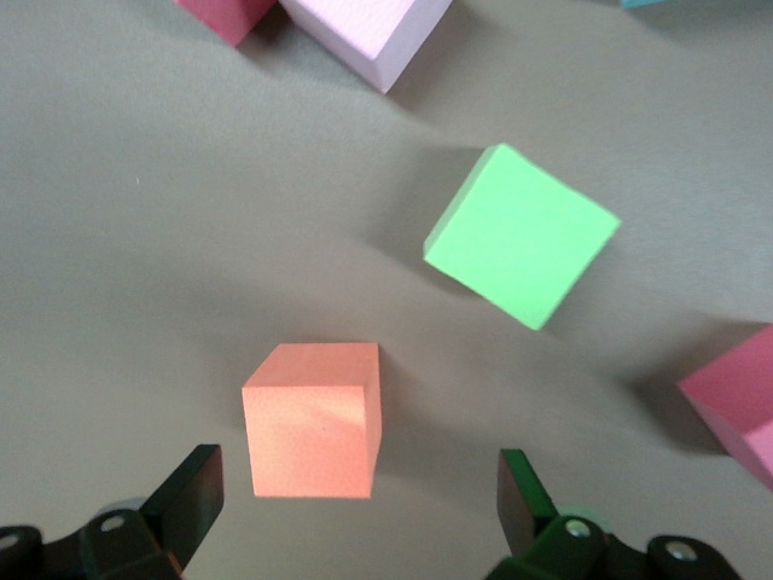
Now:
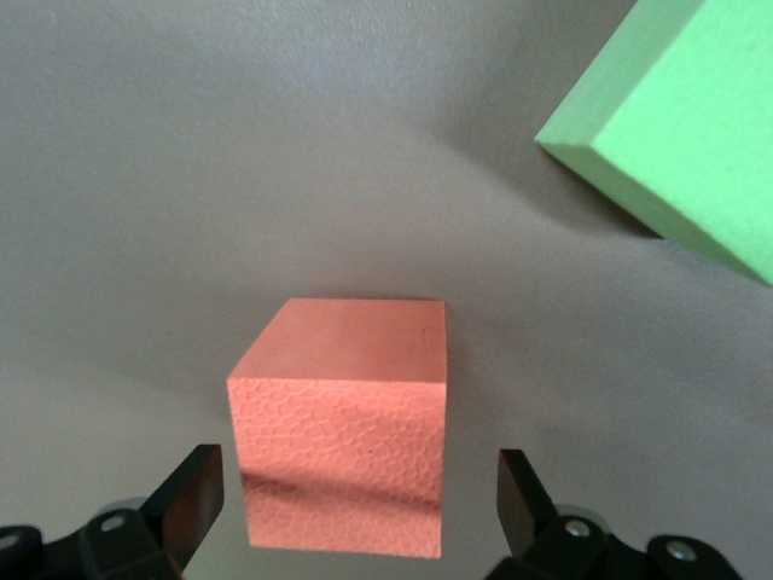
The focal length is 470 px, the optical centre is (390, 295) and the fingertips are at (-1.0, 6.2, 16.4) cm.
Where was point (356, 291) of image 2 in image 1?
[321, 338]
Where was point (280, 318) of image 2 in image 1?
[273, 355]
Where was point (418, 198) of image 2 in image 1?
[357, 279]
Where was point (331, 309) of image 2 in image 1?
[304, 349]
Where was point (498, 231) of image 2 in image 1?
[407, 298]
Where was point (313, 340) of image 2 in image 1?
[292, 366]
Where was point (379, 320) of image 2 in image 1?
[333, 355]
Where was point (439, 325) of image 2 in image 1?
[371, 357]
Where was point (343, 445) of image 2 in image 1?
[309, 426]
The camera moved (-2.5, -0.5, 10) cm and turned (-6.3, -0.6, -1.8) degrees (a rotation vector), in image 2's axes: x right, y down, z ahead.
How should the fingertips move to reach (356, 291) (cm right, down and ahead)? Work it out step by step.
Same point in image 1: (321, 338)
Lens distortion: small
Without the rotation = (321, 338) rotated by (6.3, 0.6, 1.8) degrees = (326, 284)
Disparity in x = 326 - 356 = -30 px
Pixels from centre = 326 - 390 = -64 px
Depth = (focal length · move right - pixels from centre · move ahead) / disparity = (470 · (-2.5) - (-64) · 10) / (-30) = (-1175 - (-640)) / (-30) = -535 / (-30) = 17.8 cm
Right of the camera = (x - centre x) · depth / focal length = (356 - 390) · 17.8 / 470 = -1.3 cm
Down from the camera = (y - centre y) · depth / focal length = (291 - 295) · 17.8 / 470 = -0.2 cm
From the fingertips = (right, down, depth) - fingertips = (-1.3, -0.2, 17.8) - (-1.0, 6.2, 16.4) = (-0.3, -6.4, 1.4) cm
Would the fingertips close on that exact spot? no
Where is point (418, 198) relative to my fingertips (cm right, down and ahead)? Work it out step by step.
Same point in image 1: (357, 279)
Lens distortion: small
Without the rotation = (357, 279) rotated by (6.3, 0.6, 1.8) degrees = (363, 226)
Disparity in x = 363 - 418 = -55 px
Pixels from centre = 363 - 390 = -27 px
Depth = (focal length · move right - pixels from centre · move ahead) / disparity = (470 · (-2.5) - (-27) · 10) / (-55) = (-1175 - (-270)) / (-55) = -905 / (-55) = 16.5 cm
Right of the camera = (x - centre x) · depth / focal length = (418 - 390) · 16.5 / 470 = 1.0 cm
Down from the camera = (y - centre y) · depth / focal length = (198 - 295) · 16.5 / 470 = -3.4 cm
From the fingertips = (right, down, depth) - fingertips = (1.0, -3.4, 16.5) - (-1.0, 6.2, 16.4) = (2.0, -9.6, 0.1) cm
Would the fingertips close on that exact spot? no
